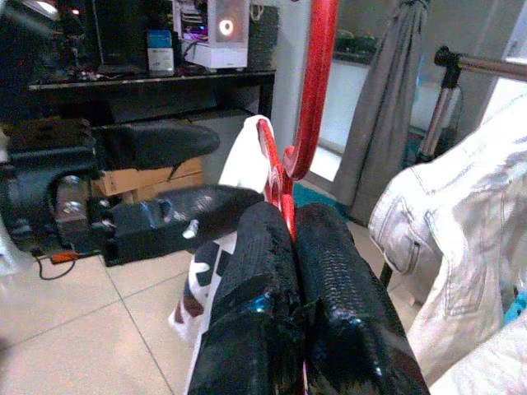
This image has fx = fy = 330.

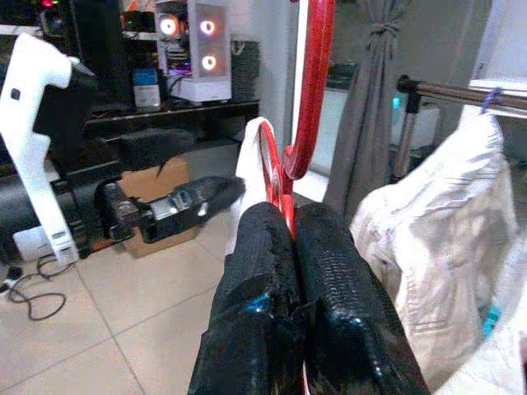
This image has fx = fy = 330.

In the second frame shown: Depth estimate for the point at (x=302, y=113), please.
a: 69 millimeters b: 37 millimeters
a: 69 millimeters
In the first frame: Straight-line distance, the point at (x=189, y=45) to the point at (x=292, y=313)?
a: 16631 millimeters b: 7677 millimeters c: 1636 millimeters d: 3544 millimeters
c: 1636 millimeters
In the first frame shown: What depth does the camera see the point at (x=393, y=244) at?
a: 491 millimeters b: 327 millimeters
a: 491 millimeters
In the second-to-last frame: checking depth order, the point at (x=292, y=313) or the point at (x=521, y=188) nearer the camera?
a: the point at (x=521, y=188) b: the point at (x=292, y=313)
b: the point at (x=292, y=313)
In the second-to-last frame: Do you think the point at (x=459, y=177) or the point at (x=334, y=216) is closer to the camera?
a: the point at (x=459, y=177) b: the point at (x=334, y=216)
b: the point at (x=334, y=216)
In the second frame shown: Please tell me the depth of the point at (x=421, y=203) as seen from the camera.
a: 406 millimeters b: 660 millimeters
a: 406 millimeters
